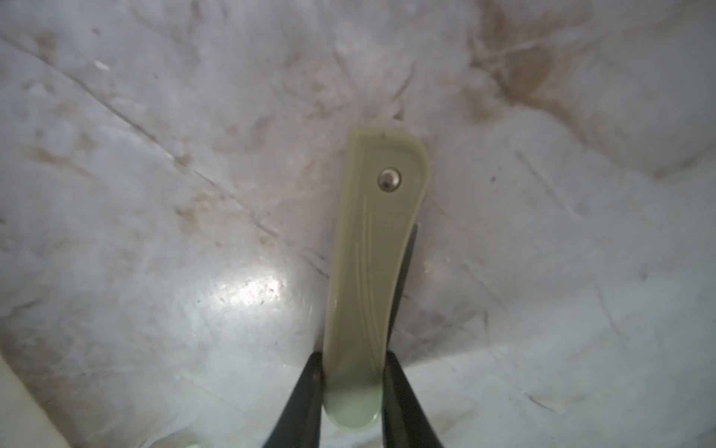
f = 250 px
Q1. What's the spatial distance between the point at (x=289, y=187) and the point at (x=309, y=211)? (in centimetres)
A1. 0.9 centimetres

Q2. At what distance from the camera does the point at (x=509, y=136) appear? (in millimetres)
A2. Around 68 millimetres.

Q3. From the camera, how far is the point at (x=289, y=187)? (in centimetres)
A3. It's 7.3 centimetres away.

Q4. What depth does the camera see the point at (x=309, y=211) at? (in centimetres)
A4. The camera is 7.5 centimetres from the point at (x=309, y=211).

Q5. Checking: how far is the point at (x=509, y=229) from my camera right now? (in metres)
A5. Somewhere near 0.078 metres.

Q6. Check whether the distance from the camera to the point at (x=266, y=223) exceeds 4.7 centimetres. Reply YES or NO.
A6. YES

